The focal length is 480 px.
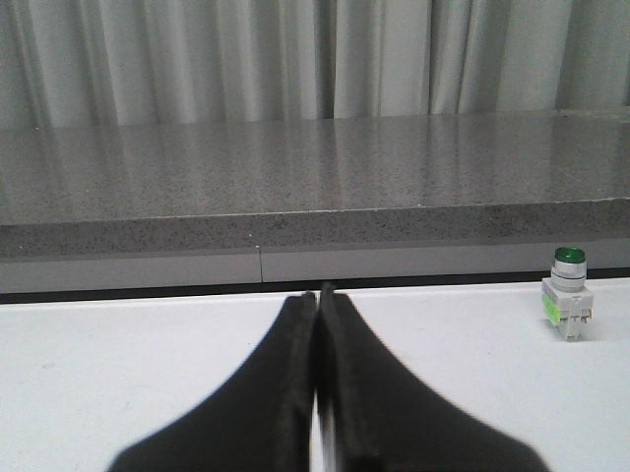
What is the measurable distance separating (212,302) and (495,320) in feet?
0.968

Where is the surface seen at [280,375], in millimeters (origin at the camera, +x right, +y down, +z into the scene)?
(-6, 27, 82)

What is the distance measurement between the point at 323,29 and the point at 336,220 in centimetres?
67.8

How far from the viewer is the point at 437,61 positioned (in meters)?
1.070

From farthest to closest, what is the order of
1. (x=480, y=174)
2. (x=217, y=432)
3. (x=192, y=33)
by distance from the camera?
1. (x=192, y=33)
2. (x=480, y=174)
3. (x=217, y=432)

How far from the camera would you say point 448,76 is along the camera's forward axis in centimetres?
107.2

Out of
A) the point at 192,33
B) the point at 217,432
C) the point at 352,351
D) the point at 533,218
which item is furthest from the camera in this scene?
the point at 192,33

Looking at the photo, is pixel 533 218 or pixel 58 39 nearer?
pixel 533 218

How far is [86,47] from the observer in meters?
1.086

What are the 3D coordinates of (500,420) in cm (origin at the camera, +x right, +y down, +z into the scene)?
(13.4, 15.0, 35.4)

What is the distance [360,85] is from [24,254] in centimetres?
78.9

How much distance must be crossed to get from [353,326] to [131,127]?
3.607 ft

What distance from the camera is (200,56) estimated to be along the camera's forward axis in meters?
1.065

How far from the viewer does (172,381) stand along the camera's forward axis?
0.409 metres

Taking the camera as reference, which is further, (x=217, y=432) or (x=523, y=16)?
(x=523, y=16)

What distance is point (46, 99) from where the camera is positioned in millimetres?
1090

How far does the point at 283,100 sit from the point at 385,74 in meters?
0.237

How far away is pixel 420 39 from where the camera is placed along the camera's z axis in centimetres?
103.6

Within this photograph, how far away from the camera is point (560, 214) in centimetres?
51.0

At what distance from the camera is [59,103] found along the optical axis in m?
1.092

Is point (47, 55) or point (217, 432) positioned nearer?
point (217, 432)

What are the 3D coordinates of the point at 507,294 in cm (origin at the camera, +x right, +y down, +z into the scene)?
(20.6, 8.6, 52.2)

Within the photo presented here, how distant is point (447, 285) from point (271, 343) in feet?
1.590
